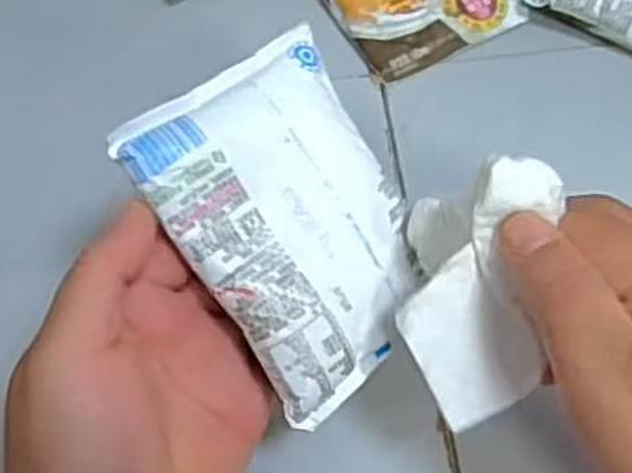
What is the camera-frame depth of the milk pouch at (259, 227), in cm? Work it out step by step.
Edges: (205, 82), (370, 376)
Real size across the view ≈ 12.6 cm
Size in pixels = √((370 - 205)² + (376 - 82)²) = 337 px
Focal length ≈ 890 px
Distance from the camera = focal length · real size / size in pixels = 890 · 12.6 / 337 = 33.3 cm
